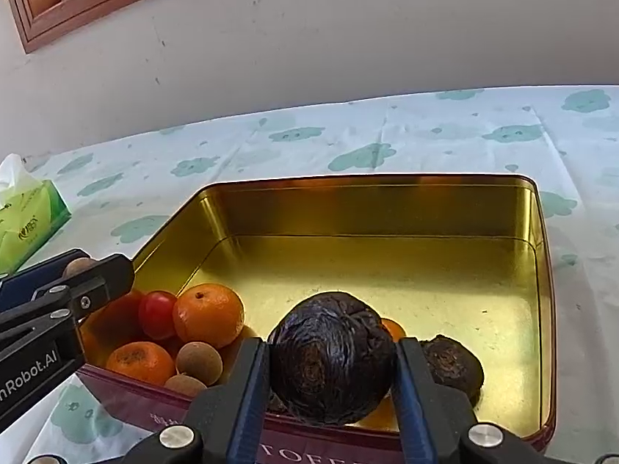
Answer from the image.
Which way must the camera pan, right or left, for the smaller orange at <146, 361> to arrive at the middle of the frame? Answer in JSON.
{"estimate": "left"}
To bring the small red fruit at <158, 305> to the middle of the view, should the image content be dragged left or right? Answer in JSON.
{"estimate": "right"}
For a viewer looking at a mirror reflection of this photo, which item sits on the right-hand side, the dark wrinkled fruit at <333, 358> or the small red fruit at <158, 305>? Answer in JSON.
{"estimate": "the small red fruit"}
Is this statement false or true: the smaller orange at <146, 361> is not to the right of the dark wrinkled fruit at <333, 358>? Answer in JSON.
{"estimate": "true"}
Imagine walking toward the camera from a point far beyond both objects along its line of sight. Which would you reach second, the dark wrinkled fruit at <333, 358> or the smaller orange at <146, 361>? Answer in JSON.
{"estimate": "the dark wrinkled fruit"}
